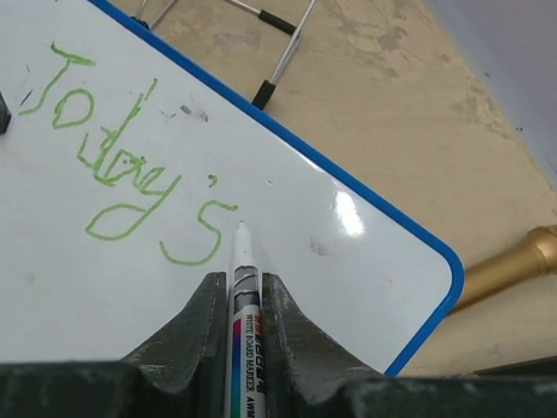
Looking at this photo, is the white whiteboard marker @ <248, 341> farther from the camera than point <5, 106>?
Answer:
nope
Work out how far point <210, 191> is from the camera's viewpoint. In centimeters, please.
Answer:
24.4 centimetres.
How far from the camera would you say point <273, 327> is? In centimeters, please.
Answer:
It's about 10.1 centimetres away.
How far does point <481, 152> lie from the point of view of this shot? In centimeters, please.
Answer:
Maybe 55.4 centimetres.
